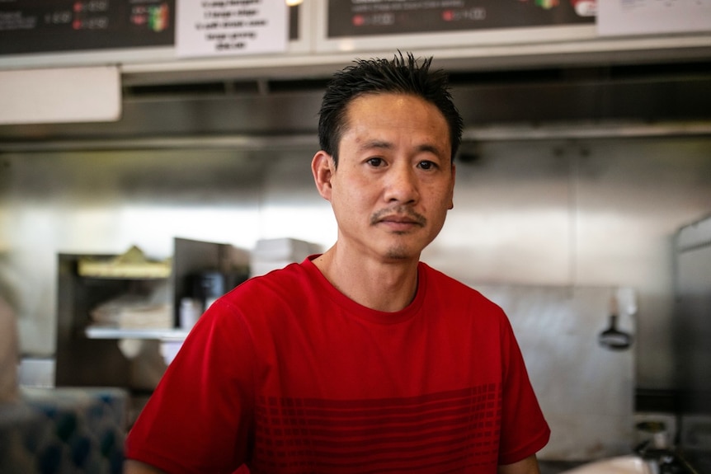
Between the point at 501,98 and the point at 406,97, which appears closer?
the point at 406,97

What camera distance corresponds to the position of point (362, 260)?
103cm

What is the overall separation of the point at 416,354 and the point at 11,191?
7.97 ft

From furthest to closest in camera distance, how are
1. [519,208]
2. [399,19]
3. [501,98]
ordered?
[519,208] > [501,98] > [399,19]

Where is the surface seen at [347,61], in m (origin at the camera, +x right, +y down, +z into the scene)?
(-0.02, -0.48, 1.60)

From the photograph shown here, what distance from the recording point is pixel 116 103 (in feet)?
5.57

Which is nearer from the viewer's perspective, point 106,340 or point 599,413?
point 599,413

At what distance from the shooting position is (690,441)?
1919 mm

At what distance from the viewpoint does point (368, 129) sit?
0.99 meters

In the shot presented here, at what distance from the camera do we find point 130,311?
234 cm

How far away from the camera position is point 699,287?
1.84 metres

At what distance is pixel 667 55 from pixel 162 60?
1366 mm

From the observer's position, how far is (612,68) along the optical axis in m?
1.77

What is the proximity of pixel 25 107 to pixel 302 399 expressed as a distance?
4.43 ft

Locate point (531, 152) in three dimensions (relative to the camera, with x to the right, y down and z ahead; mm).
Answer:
(698, -337, 2320)

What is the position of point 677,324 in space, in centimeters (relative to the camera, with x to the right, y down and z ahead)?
(118, 32, 214)

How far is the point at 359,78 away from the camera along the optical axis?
3.40 ft

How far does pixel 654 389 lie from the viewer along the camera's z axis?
2.17m

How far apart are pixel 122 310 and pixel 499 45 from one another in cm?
175

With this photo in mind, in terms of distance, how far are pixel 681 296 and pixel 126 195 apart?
2278 millimetres

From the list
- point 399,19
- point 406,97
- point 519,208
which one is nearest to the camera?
point 406,97

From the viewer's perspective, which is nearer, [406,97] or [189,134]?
[406,97]

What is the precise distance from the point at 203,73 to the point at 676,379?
195 cm
